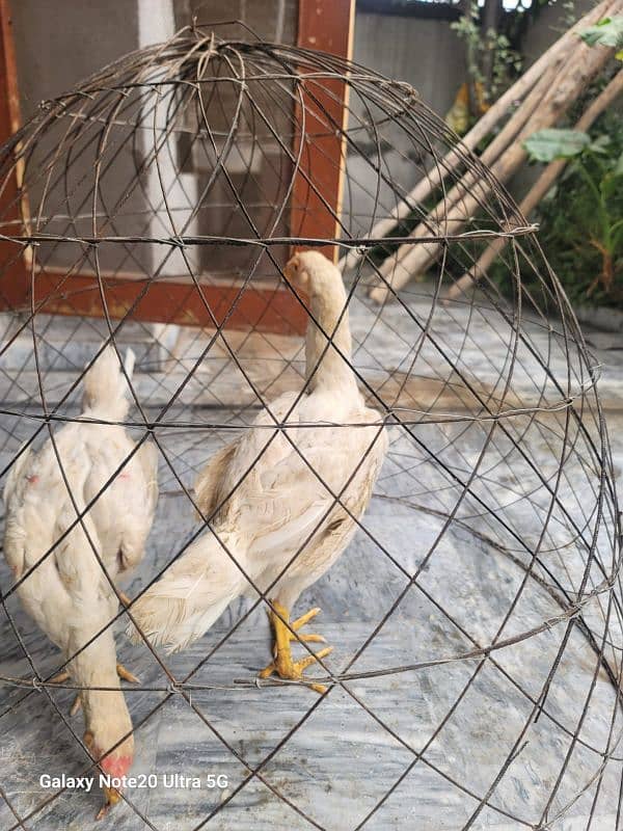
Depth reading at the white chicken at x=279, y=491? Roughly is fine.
79 cm

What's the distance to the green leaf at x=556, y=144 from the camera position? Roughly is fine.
182 cm

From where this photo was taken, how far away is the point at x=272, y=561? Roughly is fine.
79 cm

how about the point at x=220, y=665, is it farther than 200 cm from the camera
nope

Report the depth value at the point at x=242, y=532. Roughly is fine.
77 cm

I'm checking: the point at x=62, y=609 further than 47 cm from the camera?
yep

